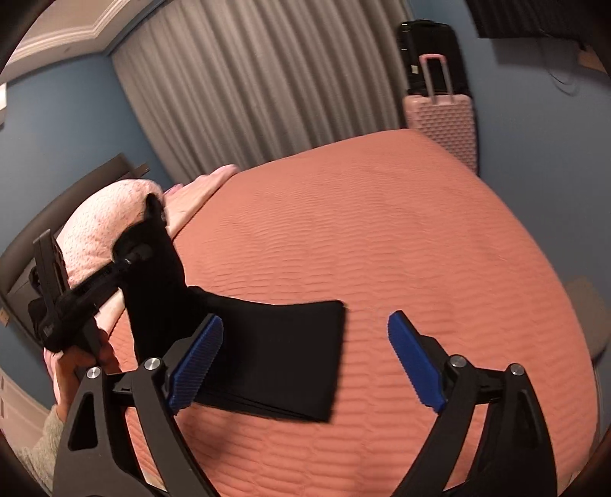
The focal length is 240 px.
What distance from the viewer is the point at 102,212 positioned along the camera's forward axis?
854 millimetres

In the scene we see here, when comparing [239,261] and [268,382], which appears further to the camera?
[239,261]

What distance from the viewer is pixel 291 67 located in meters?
1.326

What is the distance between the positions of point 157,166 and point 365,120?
2.020m

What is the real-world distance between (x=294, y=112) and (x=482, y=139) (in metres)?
1.314

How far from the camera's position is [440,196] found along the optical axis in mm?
536

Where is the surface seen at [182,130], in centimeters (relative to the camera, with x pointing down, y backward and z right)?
(-107.3, -174.3, -106.9)

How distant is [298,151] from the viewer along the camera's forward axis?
5.593ft

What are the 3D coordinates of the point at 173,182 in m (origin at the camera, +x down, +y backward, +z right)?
(-0.708, -2.161, -1.350)

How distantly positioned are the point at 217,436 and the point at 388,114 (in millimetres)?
1866

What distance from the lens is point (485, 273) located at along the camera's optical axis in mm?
322

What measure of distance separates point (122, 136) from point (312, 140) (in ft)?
5.932

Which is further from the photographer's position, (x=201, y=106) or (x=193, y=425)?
(x=201, y=106)

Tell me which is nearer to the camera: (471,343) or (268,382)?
(471,343)

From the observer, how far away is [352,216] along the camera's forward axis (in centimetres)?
59.8

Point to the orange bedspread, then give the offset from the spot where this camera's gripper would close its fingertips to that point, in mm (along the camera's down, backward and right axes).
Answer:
[420, 249], offset (-37, -299, 238)

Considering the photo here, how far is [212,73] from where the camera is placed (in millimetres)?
1395

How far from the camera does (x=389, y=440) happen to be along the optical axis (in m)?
0.200
